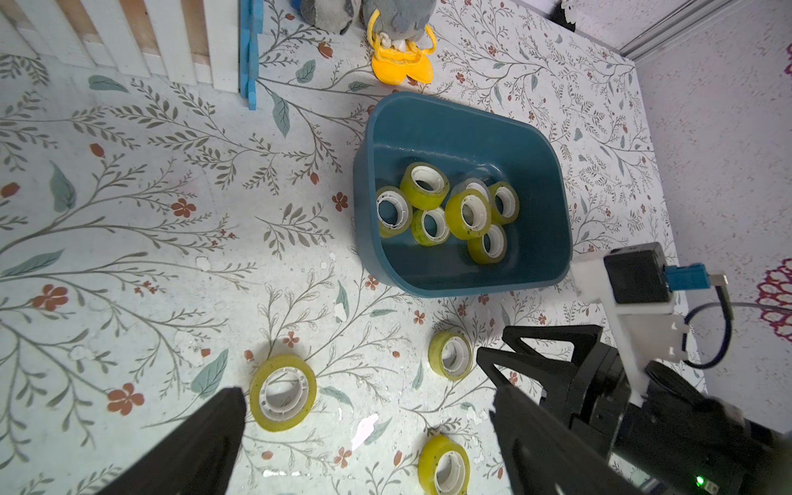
gap fingertips the teal storage box at (463, 128):
27.9 cm
